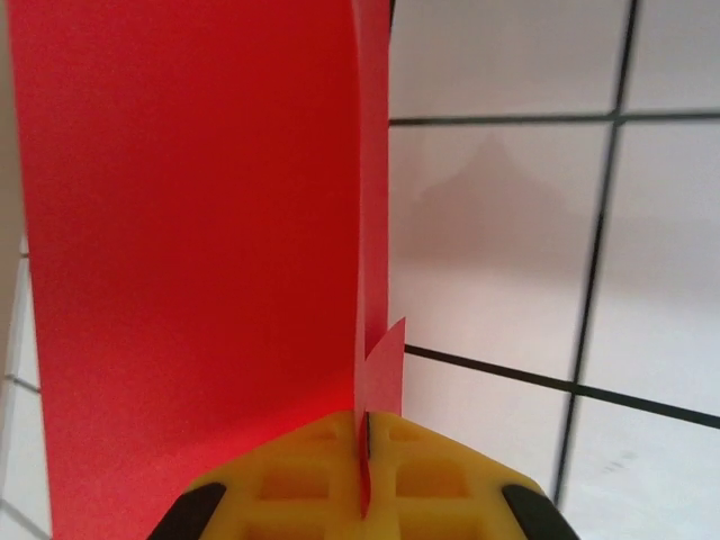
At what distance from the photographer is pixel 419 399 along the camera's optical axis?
0.630 ft

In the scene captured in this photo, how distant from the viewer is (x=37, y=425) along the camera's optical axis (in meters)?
0.34

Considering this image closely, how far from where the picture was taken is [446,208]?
0.623 feet

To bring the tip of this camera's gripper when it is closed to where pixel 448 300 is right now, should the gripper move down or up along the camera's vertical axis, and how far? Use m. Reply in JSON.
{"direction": "up", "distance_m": 0.022}

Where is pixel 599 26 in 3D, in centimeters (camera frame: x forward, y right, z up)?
(16.4, 9.0, 9.2)

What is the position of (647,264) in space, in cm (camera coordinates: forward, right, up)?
(15.4, 10.1, 0.3)

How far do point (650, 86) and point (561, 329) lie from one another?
0.09 m

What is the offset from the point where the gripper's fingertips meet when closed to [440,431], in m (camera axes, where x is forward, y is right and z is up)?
(0.093, 0.033, -0.033)

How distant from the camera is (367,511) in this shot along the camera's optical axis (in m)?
0.06

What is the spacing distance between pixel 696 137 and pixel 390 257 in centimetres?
11.9

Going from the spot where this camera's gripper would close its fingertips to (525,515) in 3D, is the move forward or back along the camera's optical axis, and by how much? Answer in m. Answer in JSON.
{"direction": "back", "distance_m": 0.037}

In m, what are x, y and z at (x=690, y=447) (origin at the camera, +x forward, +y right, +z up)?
(0.146, 0.110, -0.058)

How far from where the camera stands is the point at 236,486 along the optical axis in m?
0.06

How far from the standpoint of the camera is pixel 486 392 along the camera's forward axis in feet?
0.58

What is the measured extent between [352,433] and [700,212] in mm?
142

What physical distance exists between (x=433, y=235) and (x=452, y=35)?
0.09m

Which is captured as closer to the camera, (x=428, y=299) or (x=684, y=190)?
(x=684, y=190)

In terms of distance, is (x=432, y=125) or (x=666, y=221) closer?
(x=666, y=221)

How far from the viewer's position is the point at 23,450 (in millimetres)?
349

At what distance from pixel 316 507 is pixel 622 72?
6.96 inches

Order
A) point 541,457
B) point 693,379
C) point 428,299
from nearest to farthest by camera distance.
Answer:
1. point 693,379
2. point 541,457
3. point 428,299

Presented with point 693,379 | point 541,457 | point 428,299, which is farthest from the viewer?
point 428,299

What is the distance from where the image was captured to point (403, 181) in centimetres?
20.0

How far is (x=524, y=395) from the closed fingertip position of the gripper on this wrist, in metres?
0.10

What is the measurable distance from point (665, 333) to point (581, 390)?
0.113 ft

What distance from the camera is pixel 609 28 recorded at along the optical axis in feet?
0.53
